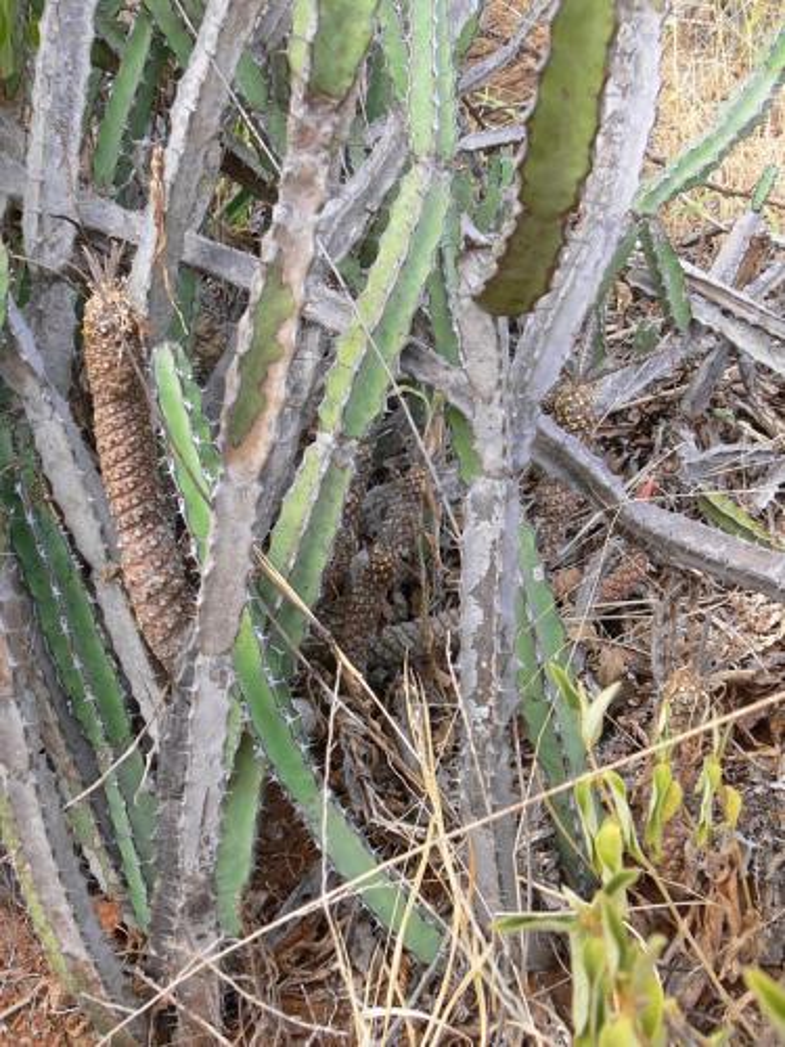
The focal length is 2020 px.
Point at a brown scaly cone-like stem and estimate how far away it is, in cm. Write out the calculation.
Location: (135, 465)
Edges: (93, 264), (168, 666)
Size in the image = sqrt((168 - 93)^2 + (666 - 264)^2) = 409 px
Physical size: about 22.0 cm
Depth = focal length * physical size / size in the image = 2020 * 22.0 / 409 = 108.7 cm
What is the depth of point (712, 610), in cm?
134.0
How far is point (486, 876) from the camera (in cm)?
106.7
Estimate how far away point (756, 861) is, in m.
1.138
